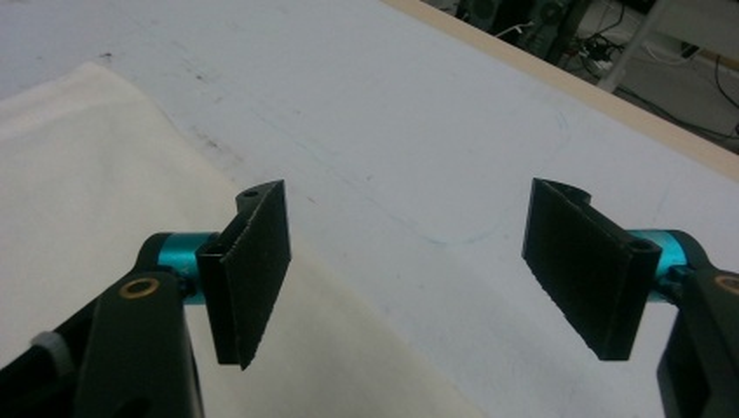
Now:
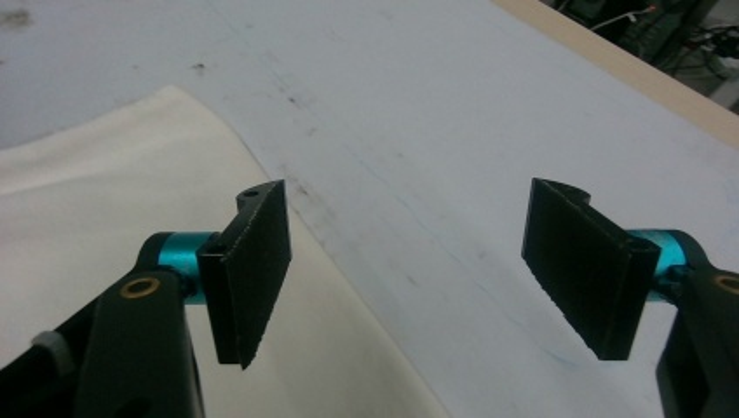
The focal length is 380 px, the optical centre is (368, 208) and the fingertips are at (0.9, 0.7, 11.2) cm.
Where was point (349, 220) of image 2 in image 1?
[255, 162]
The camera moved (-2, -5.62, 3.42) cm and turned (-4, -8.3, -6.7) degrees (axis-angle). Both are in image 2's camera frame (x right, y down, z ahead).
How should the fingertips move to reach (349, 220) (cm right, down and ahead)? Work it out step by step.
In image 1: (255, 162)
Lens distortion: small
With the camera's turn undone = (255, 162) rotated by (4, 8.3, 6.7) degrees = (319, 127)
Disparity in y = 127 - 220 = -93 px
Pixels from centre = 127 - 208 = -81 px
Depth = (focal length * move down - pixels from centre * move ahead) / disparity = (380 * (-5.62) - (-81) * 3.42) / (-93) = (-2135.6 - (-277.02)) / (-93) = -1858.58 / (-93) = 20.0 cm
Right of the camera = (x - centre x) * depth / focal length = (349 - 368) * 20.0 / 380 = -1.0 cm
Down from the camera = (y - centre y) * depth / focal length = (220 - 208) * 20.0 / 380 = 0.6 cm
Offset = (right, down, depth) - fingertips = (-1.0, 0.6, 20.0) - (0.9, 0.7, 11.2) = (-1.9, -0.1, 8.8) cm
Between the fingers? no
